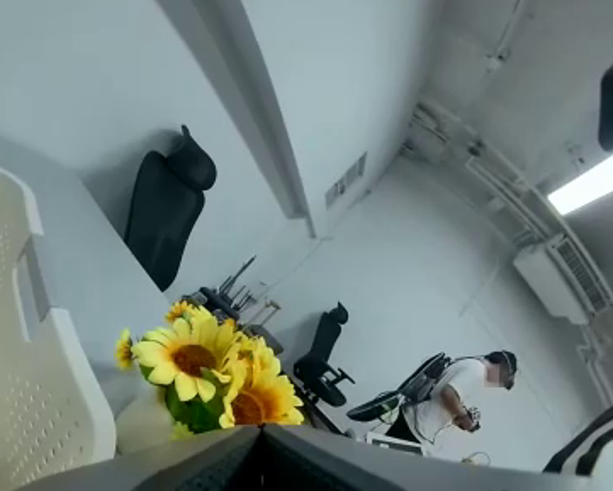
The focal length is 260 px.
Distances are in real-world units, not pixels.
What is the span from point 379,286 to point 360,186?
3.631ft

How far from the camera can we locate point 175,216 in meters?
0.982

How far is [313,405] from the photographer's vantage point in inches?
90.61

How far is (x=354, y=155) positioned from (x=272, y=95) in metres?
1.220

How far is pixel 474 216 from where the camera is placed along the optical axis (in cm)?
291.9

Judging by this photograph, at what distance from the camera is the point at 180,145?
2.722 ft

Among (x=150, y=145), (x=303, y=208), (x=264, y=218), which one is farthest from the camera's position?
(x=303, y=208)

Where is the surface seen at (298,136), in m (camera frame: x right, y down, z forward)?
(-0.033, -0.562, 1.329)

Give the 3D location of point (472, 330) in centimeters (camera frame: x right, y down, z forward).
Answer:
(188.3, 84.6, 257.0)

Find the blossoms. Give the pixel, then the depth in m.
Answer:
(202, 372), 0.157 m

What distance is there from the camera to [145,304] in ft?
1.359

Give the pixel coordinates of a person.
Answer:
(459, 388)

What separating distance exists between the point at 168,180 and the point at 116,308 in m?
0.659

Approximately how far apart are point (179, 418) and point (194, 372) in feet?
0.161

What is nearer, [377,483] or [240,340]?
[377,483]

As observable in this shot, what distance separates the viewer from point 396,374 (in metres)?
2.511

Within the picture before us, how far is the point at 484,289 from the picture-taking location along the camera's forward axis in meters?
2.681

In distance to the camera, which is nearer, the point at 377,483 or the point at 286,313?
the point at 377,483

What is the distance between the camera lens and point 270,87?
97.1 centimetres
